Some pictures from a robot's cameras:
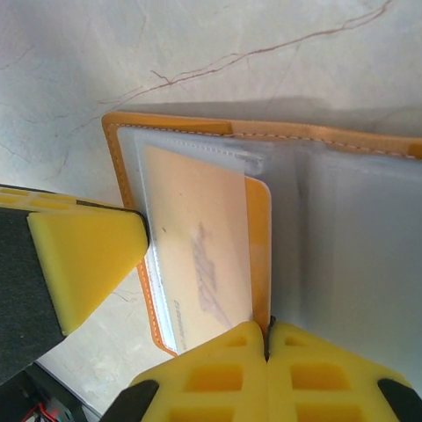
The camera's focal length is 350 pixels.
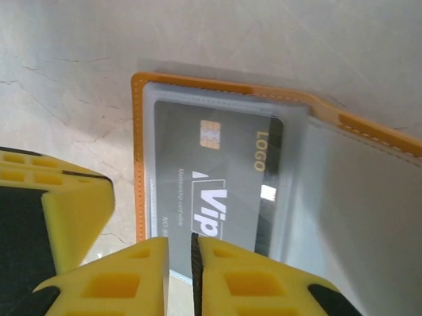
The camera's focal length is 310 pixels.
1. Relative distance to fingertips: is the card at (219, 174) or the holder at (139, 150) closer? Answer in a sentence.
For the card at (219, 174) versus the holder at (139, 150), the item nearer the tool tip is the card.
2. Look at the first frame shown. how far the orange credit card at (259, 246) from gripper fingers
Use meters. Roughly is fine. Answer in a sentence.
The distance separating the orange credit card at (259, 246) from the fingertips is 0.03 meters.
